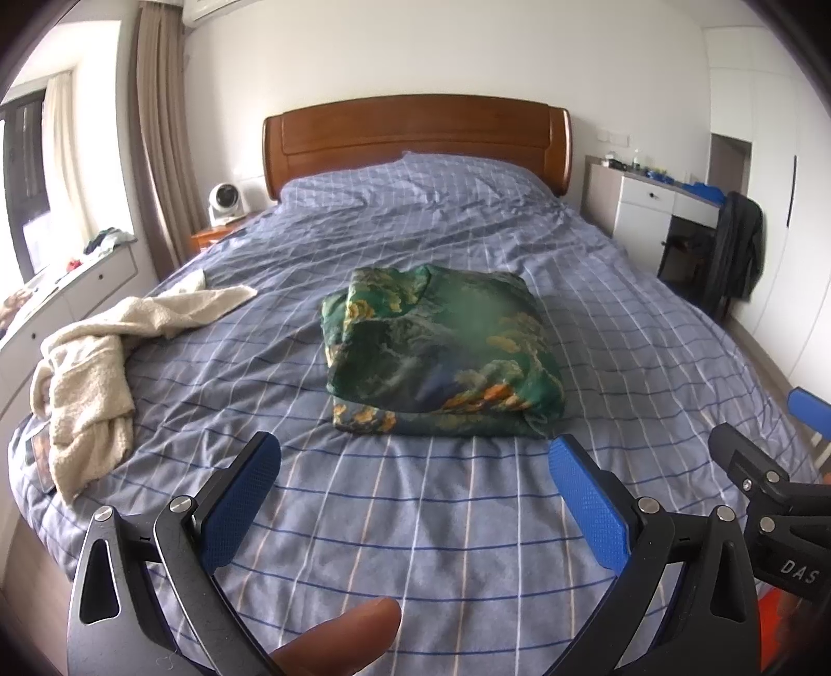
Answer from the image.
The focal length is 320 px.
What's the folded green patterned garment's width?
270 mm
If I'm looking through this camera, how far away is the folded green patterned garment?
306 mm
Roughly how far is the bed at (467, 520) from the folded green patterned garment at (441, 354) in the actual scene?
163 mm
